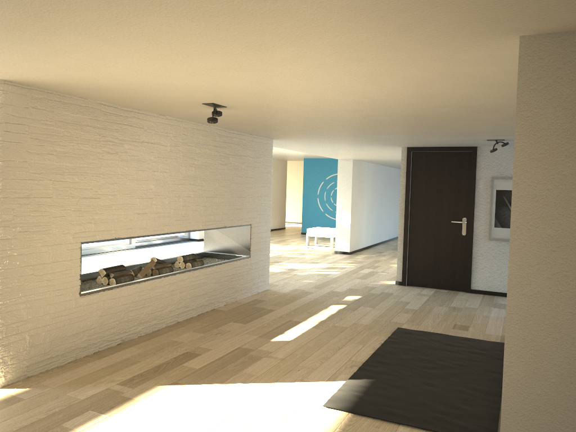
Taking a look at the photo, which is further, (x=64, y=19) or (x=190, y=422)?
(x=190, y=422)

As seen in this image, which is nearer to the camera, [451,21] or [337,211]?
[451,21]

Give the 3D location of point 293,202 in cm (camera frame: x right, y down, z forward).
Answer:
(22, -28, 1875)

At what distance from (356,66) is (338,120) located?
1.96 m

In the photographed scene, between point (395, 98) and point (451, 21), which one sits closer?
point (451, 21)

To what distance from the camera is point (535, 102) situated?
75.9 inches

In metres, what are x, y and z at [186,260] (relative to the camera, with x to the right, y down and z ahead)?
(-1.12, 0.56, 5.50)

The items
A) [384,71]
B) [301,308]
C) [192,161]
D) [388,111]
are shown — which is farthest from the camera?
[301,308]

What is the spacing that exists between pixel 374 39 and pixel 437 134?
355 centimetres

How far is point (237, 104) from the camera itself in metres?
3.79

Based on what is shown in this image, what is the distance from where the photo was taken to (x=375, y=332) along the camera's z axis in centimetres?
468

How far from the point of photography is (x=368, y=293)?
6465mm

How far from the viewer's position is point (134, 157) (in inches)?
165

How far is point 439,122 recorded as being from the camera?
14.6ft

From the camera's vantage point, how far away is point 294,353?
4026mm

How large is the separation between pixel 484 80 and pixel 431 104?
0.82 metres

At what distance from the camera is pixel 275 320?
5017 millimetres

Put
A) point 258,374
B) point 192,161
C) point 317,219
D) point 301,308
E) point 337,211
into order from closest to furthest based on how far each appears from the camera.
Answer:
point 258,374
point 192,161
point 301,308
point 337,211
point 317,219

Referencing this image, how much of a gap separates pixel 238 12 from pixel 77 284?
2691 millimetres

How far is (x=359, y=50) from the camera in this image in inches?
87.1

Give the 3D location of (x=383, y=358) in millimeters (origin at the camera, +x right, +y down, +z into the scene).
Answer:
(759, 1175, 3948)

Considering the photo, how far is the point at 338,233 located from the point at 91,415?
7809 millimetres

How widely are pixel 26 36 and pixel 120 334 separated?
2687 millimetres
